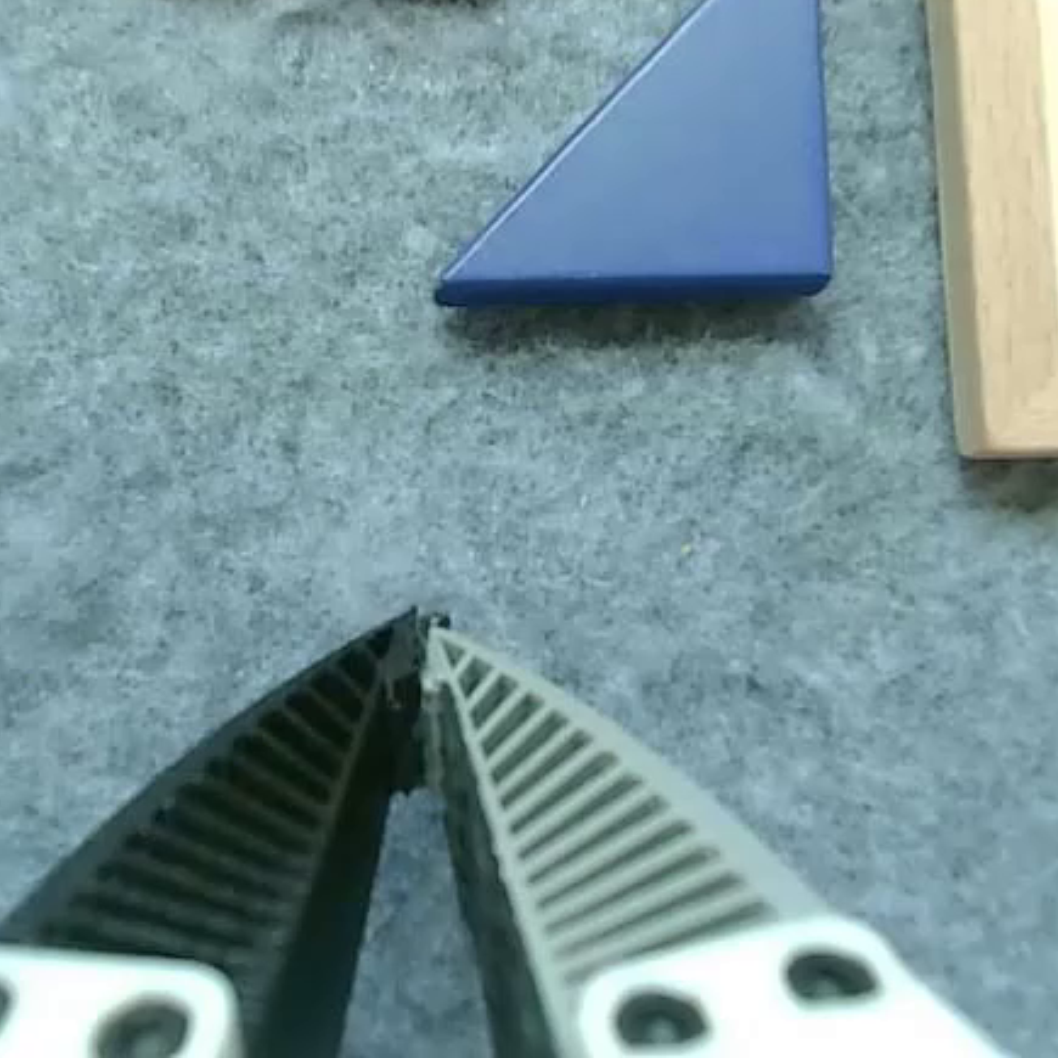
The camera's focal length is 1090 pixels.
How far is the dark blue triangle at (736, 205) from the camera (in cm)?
13.0
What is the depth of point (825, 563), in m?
0.13
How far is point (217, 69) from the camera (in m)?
0.14
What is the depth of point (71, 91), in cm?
14.5
